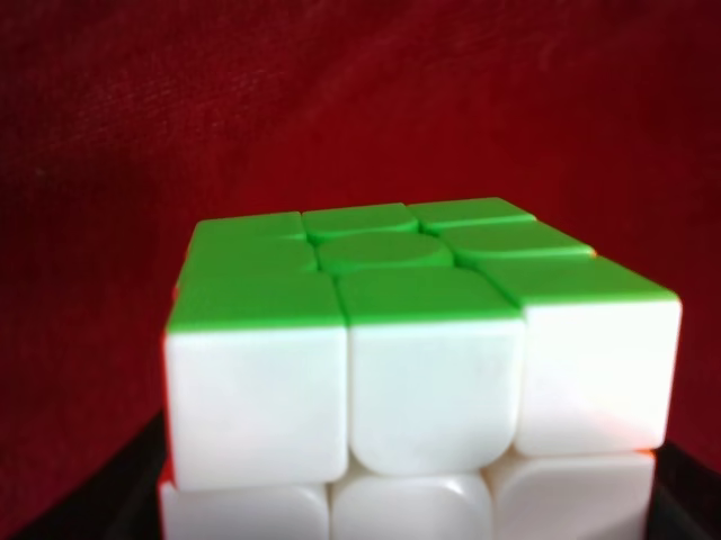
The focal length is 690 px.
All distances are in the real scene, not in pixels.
How far is pixel 337,151 located from pixel 18,179?
Answer:
4.2 inches.
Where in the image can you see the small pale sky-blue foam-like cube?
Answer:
I can't see the small pale sky-blue foam-like cube here.
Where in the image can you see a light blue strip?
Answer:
I'd need a view that shows the light blue strip, and this one doesn't.
Camera distance of pixel 42,450?
Answer:
9.6 inches.
